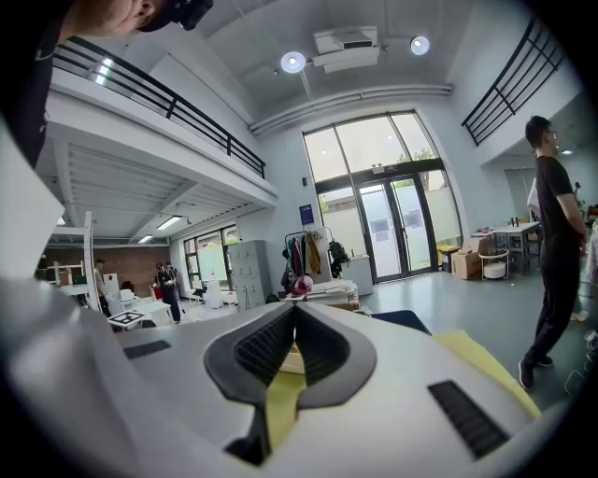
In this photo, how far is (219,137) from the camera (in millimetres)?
2245

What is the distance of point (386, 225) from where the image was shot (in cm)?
299.8

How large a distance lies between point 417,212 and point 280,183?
3482 mm

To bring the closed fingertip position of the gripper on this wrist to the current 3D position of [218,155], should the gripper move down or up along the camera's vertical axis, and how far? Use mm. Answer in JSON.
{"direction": "up", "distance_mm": 1255}

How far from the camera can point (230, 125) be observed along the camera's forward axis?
272.1 cm

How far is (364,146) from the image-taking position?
10.356 feet

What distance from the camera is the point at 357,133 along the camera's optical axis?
322.3 centimetres

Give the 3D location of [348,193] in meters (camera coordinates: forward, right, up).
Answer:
(3.294, 1.281, 1.036)

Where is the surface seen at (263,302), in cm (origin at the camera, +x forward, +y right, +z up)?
(313.0, -81.4, -161.2)

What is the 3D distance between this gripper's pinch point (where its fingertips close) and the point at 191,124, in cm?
288.3

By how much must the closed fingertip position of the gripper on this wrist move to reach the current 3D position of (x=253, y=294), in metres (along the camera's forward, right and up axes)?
(3.104, -1.052, -1.389)

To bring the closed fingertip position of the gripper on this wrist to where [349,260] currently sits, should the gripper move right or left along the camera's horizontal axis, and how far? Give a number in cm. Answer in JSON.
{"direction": "right", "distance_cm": 106.6}

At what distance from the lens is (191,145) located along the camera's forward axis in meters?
1.354

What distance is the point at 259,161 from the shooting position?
3.577m

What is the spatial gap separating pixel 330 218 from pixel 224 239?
343.9 centimetres

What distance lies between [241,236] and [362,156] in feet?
12.989

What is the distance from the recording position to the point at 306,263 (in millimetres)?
2754

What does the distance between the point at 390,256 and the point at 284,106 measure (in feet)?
16.415

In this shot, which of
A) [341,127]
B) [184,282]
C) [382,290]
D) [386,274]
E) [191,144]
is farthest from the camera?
[184,282]

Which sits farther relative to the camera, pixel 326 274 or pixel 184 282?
pixel 184 282

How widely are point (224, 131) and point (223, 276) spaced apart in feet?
13.932

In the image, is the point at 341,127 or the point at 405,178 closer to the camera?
the point at 405,178

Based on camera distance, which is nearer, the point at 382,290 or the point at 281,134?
the point at 382,290

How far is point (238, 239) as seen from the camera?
12.899ft

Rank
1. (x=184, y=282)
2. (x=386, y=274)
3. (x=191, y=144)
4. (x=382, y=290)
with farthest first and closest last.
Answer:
(x=184, y=282) → (x=386, y=274) → (x=382, y=290) → (x=191, y=144)

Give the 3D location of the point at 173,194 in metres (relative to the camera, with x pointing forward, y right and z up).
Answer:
(2.060, -2.287, 0.757)

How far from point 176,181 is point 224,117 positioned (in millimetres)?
2019
